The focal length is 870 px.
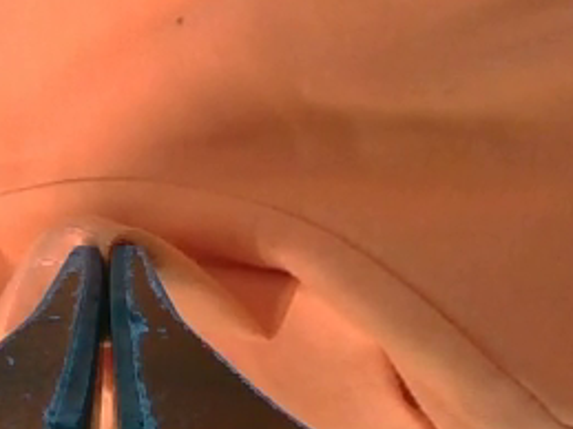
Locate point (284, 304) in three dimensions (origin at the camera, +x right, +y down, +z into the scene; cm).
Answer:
(-0.1, 1.9, 18.6)

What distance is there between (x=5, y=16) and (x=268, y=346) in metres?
0.10

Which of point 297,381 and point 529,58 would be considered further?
point 297,381

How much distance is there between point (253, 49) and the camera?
16.6cm

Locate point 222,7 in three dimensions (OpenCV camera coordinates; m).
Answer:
(-0.012, -0.040, 0.166)

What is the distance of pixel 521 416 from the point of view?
0.460ft

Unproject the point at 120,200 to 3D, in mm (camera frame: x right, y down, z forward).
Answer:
(-38, -3, 197)

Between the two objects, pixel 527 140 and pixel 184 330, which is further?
pixel 527 140

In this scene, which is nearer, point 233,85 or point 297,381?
point 233,85

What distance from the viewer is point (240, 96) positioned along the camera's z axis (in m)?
0.17

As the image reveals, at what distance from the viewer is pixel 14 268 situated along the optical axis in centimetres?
23.6

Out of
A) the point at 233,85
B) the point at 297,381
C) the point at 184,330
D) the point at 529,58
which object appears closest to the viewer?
the point at 184,330

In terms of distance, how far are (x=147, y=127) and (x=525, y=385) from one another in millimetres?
93

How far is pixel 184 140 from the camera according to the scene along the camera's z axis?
0.606ft

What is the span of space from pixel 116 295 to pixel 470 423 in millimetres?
64

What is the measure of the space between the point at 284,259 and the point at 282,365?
1.29 inches

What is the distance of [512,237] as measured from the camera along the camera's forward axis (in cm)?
14.8

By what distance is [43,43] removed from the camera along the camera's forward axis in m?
0.20

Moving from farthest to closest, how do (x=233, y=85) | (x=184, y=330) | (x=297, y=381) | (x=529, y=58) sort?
(x=297, y=381) > (x=233, y=85) > (x=529, y=58) > (x=184, y=330)

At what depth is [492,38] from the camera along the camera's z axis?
0.472ft

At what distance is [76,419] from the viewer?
79 mm

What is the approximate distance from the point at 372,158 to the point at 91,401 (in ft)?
0.30

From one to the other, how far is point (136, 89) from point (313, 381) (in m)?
0.07
